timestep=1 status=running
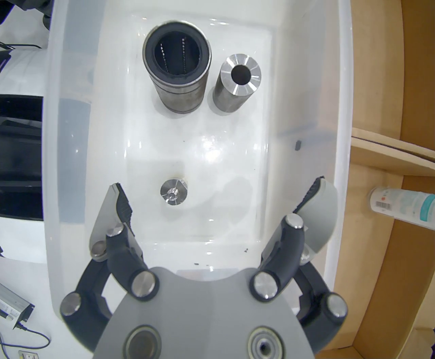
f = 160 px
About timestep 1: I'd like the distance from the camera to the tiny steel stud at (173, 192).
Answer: Approximately 154 mm.
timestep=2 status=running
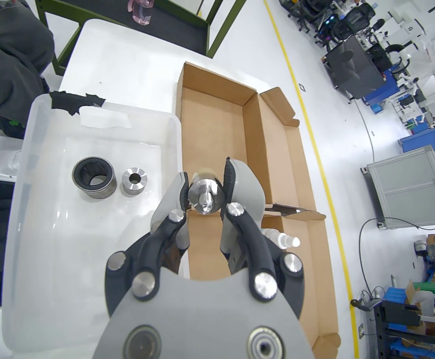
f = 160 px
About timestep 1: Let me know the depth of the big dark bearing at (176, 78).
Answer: Maybe 121 mm.
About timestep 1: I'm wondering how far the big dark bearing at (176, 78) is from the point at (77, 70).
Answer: That's roughly 70 mm.
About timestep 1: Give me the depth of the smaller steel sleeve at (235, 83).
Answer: 143 mm, roughly.
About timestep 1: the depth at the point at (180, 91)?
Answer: Close to 130 mm.
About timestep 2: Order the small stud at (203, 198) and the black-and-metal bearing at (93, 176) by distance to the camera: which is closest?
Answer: The small stud, by the look of it.
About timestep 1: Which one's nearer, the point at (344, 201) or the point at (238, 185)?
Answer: The point at (344, 201) is nearer the lens.
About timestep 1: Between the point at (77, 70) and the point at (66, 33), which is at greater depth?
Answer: I think the point at (77, 70).
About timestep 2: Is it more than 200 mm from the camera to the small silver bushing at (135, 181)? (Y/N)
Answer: Y
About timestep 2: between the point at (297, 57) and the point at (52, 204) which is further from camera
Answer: My answer is the point at (297, 57).
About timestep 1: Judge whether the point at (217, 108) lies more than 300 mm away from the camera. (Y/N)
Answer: N
